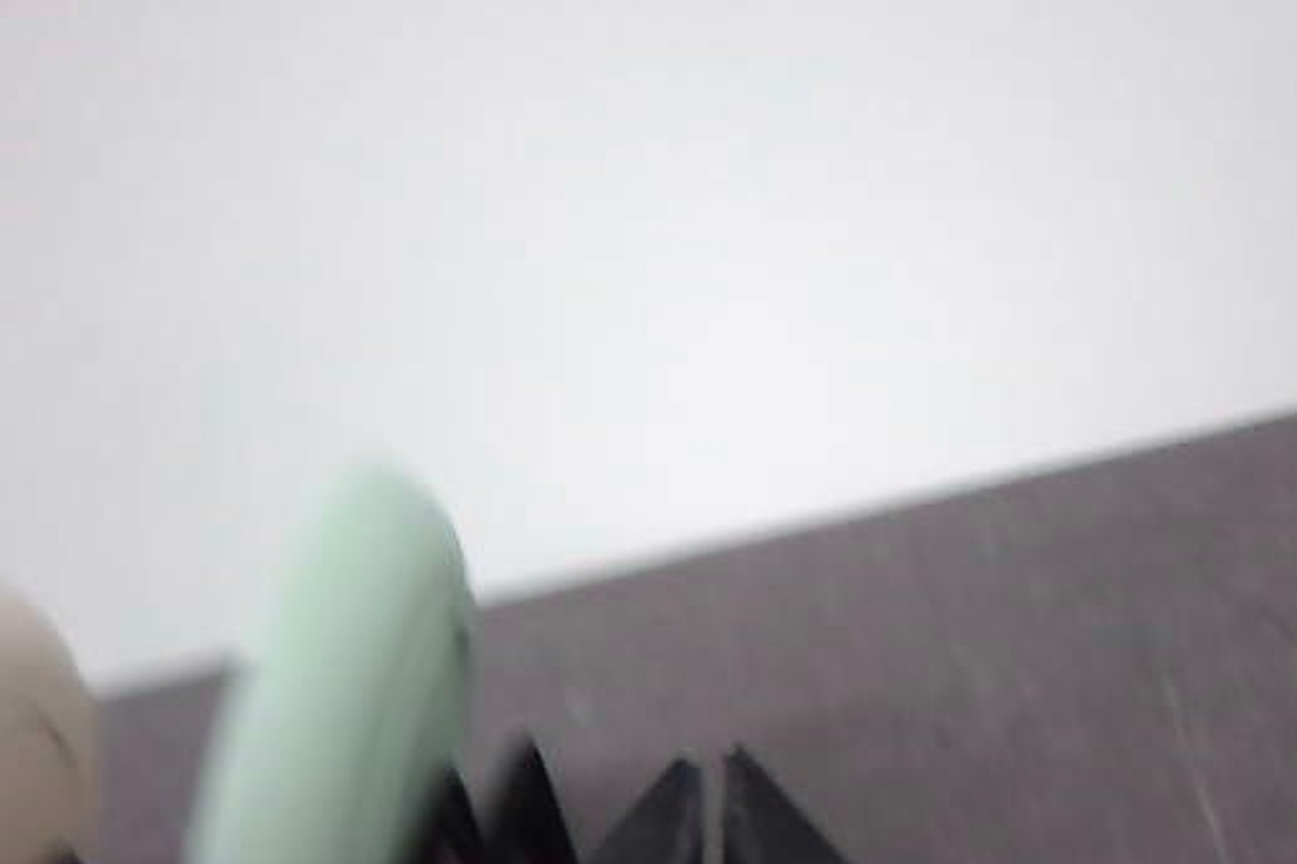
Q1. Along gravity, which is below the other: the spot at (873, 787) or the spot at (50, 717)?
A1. The spot at (873, 787).

